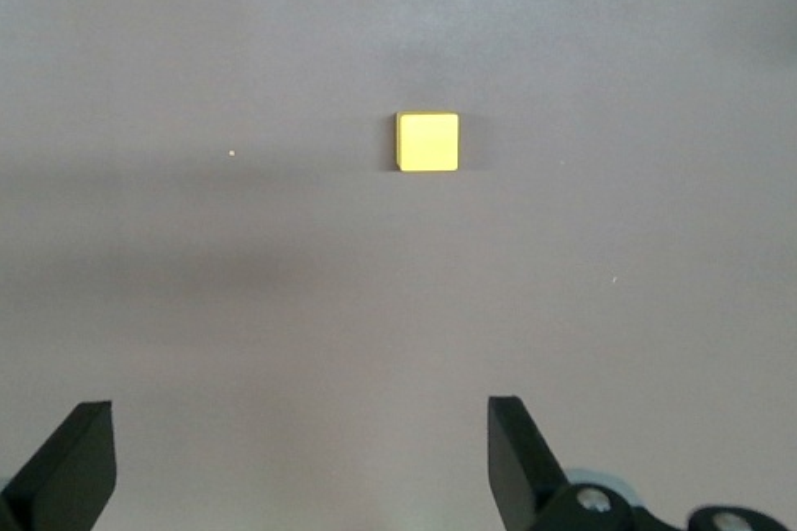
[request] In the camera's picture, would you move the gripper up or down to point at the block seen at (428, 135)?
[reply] Up.
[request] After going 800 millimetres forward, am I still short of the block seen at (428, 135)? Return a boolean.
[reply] False
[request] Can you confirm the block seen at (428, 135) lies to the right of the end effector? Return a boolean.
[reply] True
